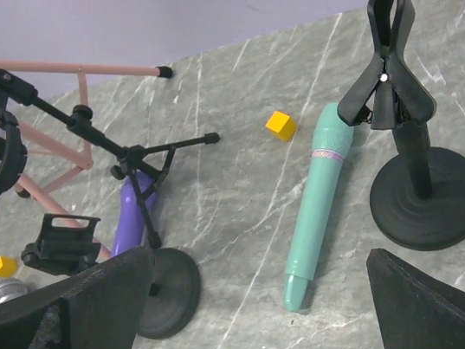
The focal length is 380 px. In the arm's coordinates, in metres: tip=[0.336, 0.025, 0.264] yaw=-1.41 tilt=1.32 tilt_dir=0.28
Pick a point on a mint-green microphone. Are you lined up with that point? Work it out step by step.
Mint-green microphone: pixel (331, 142)
Going straight down, the gripper lands at: (385, 325)
Offset right in the image ≈ -0.028 m
Offset up in the image ≈ 0.190 m
Image right, in the arm's axes = (cos(yaw), sin(yaw)) = (cos(-1.41), sin(-1.41)) = (0.160, -0.987)
Image up, in the arm's axes = (-sin(yaw), cos(yaw)) = (0.987, 0.160)
Move = offset right × image right + offset up × image up = -0.028 × (0.160, -0.987) + 0.190 × (0.987, 0.160) = (0.183, 0.058) m
Target = tip + move = (0.336, 0.025) + (0.183, 0.058) = (0.519, 0.083) m
Length of the move = √(0.183² + 0.058²) = 0.192 m
Lined up (within 0.02 m)? 0.192 ≥ 0.02, so no
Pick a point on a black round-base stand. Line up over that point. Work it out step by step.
Black round-base stand: pixel (172, 300)
Going straight down, the gripper lands at: (385, 325)
Offset right in the image ≈ -0.247 m
Offset up in the image ≈ 0.040 m
Image right, in the arm's axes = (cos(yaw), sin(yaw)) = (cos(-1.41), sin(-1.41)) = (0.160, -0.987)
Image up, in the arm's axes = (-sin(yaw), cos(yaw)) = (0.987, 0.160)
Move = offset right × image right + offset up × image up = -0.247 × (0.160, -0.987) + 0.040 × (0.987, 0.160) = (0.000, 0.250) m
Target = tip + move = (0.336, 0.025) + (0.000, 0.250) = (0.336, 0.275) m
Length of the move = √(0.000² + 0.250²) = 0.250 m
Lined up to begin with (within 0.02 m)? 0.250 ≥ 0.02, so no
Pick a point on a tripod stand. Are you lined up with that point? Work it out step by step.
Tripod stand: pixel (427, 190)
Going straight down, the gripper lands at: (385, 325)
Offset right in the image ≈ 0.059 m
Offset up in the image ≈ 0.117 m
Image right, in the arm's axes = (cos(yaw), sin(yaw)) = (cos(-1.41), sin(-1.41)) = (0.160, -0.987)
Image up, in the arm's axes = (-sin(yaw), cos(yaw)) = (0.987, 0.160)
Move = offset right × image right + offset up × image up = 0.059 × (0.160, -0.987) + 0.117 × (0.987, 0.160) = (0.125, -0.040) m
Target = tip + move = (0.336, 0.025) + (0.125, -0.040) = (0.461, -0.015) m
Length of the move = √(0.125² + (-0.040)²) = 0.131 m
Lined up (within 0.02 m)? 0.131 ≥ 0.02, so no
